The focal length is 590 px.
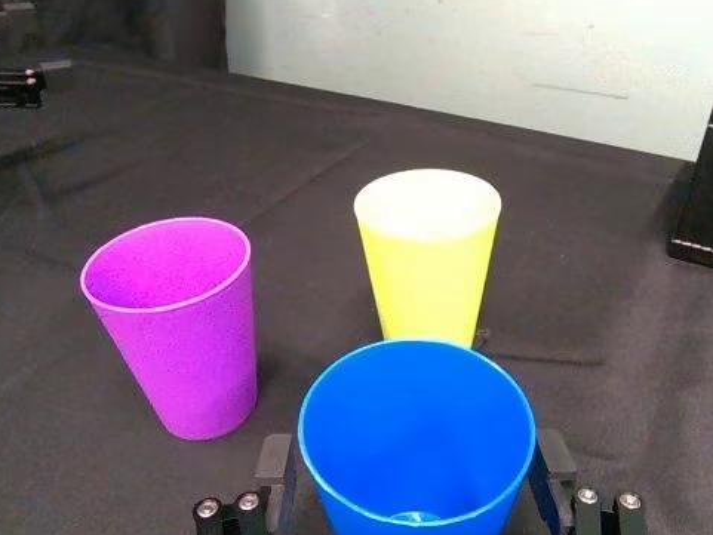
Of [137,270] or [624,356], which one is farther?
[624,356]

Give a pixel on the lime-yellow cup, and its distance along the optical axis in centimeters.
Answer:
(427, 257), 23.4 centimeters

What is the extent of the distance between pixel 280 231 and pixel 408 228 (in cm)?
14.9

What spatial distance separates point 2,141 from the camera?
0.56 metres

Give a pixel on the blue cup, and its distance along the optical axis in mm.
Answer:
[417, 405], 184 mm

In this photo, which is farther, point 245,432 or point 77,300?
point 77,300

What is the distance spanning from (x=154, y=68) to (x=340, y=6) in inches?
12.35

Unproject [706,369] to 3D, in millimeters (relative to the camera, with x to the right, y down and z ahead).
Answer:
(169, 49, 275)

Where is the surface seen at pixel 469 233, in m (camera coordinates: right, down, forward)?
(0.045, -0.014, 0.230)

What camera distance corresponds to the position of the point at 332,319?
322 mm

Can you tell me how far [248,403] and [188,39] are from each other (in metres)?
0.79

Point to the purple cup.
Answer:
[178, 322]

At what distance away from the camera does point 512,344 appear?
0.974ft

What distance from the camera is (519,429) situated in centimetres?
16.2

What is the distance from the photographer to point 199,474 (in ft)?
0.80

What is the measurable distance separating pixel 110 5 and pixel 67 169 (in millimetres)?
492

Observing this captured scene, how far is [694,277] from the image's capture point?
334 mm

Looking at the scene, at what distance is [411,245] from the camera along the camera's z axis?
0.23m

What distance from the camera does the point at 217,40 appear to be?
2.925 ft

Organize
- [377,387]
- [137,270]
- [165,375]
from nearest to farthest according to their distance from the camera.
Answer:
1. [377,387]
2. [165,375]
3. [137,270]
